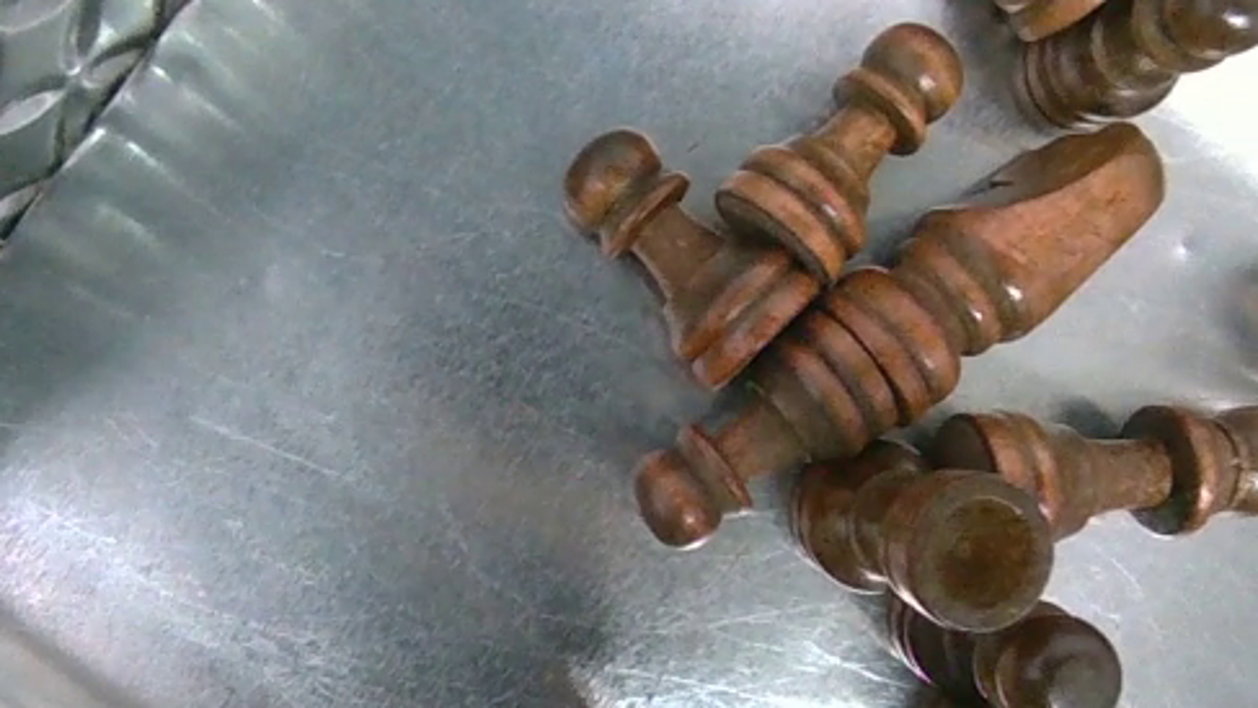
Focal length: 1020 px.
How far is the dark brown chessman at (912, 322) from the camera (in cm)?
10.4
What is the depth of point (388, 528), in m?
0.11
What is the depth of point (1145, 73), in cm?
10.1
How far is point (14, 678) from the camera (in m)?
0.11
